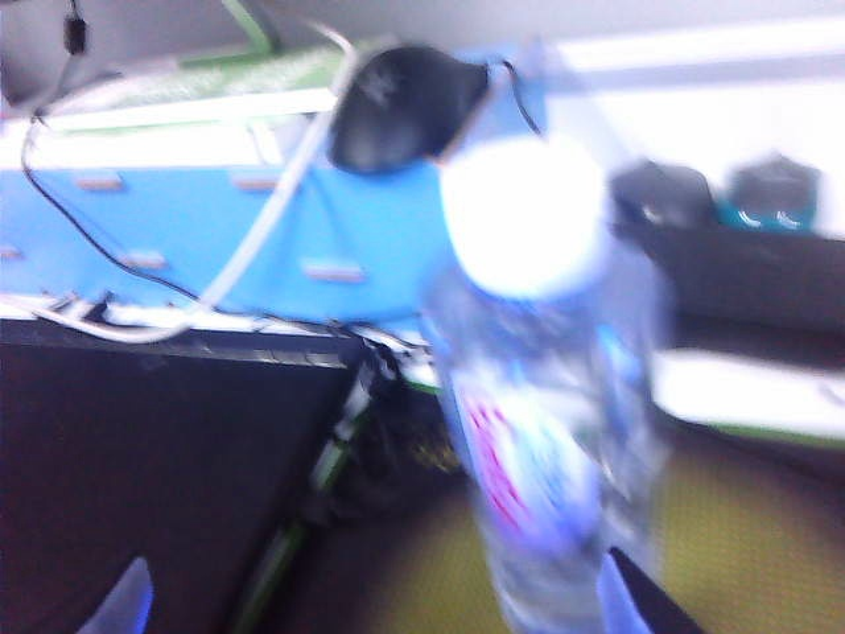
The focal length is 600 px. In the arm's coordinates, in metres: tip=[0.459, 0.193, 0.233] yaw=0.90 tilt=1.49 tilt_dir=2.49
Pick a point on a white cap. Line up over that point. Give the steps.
White cap: pixel (530, 238)
Going straight down, the gripper lands: below the image
Error right in the image ≈ 0.033 m
Error up in the image ≈ 0.057 m
Image right, in the arm's axes = (cos(yaw), sin(yaw)) = (cos(0.90), sin(0.90)) = (0.622, 0.783)
Image up, in the arm's axes = (-sin(yaw), cos(yaw)) = (-0.783, 0.622)
Move = error right · image right + error up · image up = 0.033 · (0.622, 0.783) + 0.057 · (-0.783, 0.622) = (-0.024, 0.061) m
Goal = tip + move = (0.459, 0.193) + (-0.024, 0.061) = (0.435, 0.254) m
Length of the move = √((-0.024)² + 0.061²) = 0.066 m
Already lined up (within 0.02 m)? 0.066 ≥ 0.02, so no
